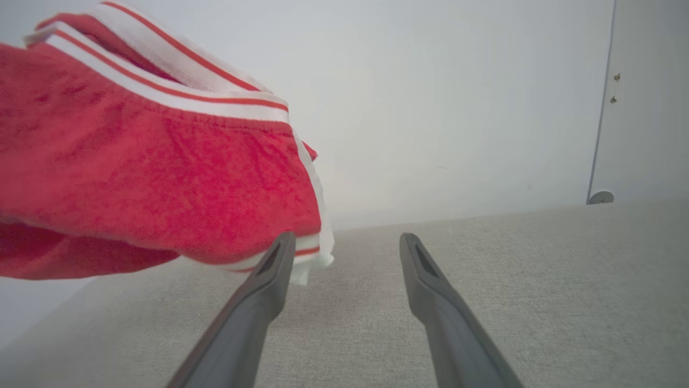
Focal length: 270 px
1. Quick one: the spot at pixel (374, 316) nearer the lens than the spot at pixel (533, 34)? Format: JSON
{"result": true}
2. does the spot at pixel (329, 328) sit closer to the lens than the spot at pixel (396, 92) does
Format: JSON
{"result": true}
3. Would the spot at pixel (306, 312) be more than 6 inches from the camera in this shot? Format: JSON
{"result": true}
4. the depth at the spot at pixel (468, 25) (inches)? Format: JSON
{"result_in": 15.9}
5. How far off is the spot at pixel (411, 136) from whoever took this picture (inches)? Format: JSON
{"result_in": 19.5}
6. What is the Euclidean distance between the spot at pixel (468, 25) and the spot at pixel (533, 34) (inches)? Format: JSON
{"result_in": 3.8}
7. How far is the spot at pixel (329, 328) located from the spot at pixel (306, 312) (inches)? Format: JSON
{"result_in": 1.4}
